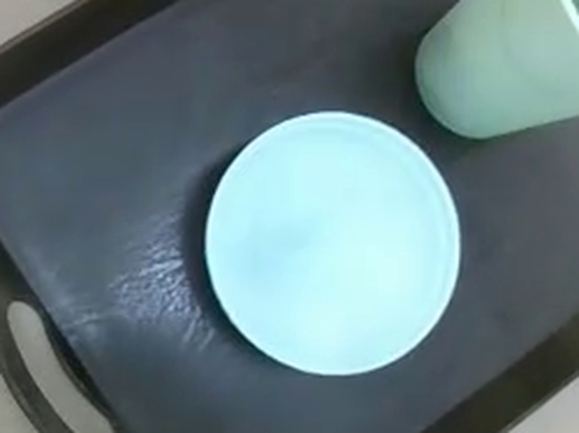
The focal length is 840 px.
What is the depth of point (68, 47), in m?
0.38
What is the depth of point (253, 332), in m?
0.35
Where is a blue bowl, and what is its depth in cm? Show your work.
Location: (332, 244)
Edges: (332, 112), (332, 373)
Size in pixels = 373 - 112 = 261 px
Physical size ≈ 11.3 cm
Depth = focal length × physical size / size in pixels = 840 × 11.3 / 261 = 36.4 cm
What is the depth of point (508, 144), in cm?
41.5
